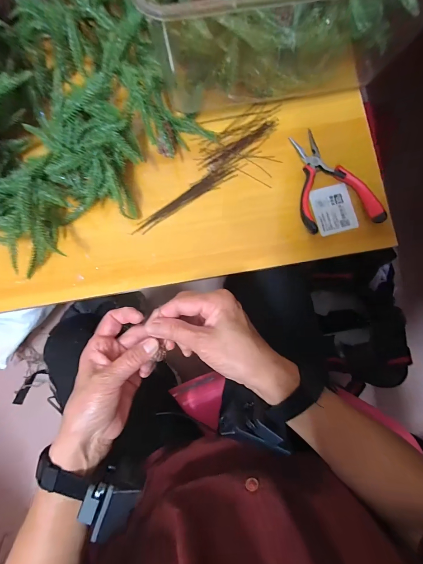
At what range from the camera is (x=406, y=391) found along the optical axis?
82.6 cm

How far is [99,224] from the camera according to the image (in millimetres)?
340

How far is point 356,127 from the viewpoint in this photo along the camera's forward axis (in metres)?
0.358

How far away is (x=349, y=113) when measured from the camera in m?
0.360

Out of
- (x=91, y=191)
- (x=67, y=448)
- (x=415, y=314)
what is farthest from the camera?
(x=415, y=314)

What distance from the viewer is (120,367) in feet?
0.856

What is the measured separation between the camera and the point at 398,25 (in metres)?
0.290

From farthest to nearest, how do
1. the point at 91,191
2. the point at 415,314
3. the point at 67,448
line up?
the point at 415,314
the point at 91,191
the point at 67,448

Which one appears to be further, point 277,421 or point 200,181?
point 200,181

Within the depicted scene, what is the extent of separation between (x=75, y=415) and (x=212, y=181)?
0.293 m

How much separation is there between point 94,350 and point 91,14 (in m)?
0.398

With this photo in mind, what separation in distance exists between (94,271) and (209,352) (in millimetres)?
180

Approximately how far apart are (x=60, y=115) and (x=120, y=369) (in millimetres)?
286

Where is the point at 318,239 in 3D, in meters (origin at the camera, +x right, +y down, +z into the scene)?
(0.129, -0.051, 0.337)

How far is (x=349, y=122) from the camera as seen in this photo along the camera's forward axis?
0.358 m

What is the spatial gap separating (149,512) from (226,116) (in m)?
0.477

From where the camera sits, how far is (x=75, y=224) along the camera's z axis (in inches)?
13.47

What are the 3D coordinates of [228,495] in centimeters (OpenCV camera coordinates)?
(1.7, 20.9, 27.4)

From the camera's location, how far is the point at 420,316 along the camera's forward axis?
41.49 inches

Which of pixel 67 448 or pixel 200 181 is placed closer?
pixel 67 448

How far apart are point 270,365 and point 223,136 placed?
279mm

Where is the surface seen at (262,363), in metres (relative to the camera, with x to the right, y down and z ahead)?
(0.045, 0.072, 0.246)

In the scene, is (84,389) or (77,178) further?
(77,178)
